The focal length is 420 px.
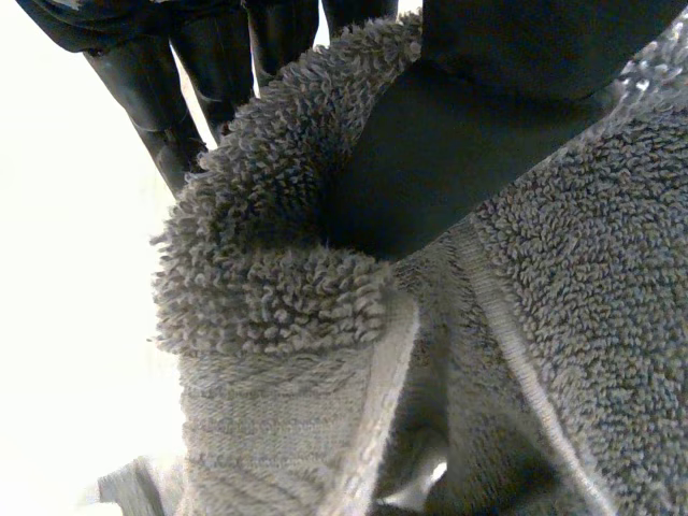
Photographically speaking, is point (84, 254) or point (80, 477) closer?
point (80, 477)

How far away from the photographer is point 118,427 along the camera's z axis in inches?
16.11

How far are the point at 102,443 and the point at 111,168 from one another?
34.9 centimetres

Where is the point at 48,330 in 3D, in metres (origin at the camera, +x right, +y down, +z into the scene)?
(-0.379, 0.088, 0.535)

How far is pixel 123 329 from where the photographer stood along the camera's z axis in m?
0.58

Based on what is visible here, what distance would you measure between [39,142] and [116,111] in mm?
98

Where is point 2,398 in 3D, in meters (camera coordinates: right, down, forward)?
(-0.380, 0.152, 0.464)

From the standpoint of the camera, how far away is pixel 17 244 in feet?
1.68

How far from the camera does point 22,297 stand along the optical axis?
1.699ft

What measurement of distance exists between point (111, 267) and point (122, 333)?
93 mm

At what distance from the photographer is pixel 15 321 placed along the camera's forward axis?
0.52 meters

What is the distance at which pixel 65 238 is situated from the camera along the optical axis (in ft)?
1.75

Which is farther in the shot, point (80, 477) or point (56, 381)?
point (56, 381)

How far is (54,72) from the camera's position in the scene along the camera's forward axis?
0.51 metres

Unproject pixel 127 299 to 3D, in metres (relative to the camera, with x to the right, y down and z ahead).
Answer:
(-0.298, 0.052, 0.575)

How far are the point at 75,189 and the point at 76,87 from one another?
0.13m

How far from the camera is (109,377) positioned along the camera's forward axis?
549 mm

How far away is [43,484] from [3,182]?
37.1 cm

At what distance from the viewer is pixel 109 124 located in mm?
547

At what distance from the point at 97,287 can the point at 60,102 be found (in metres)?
0.24
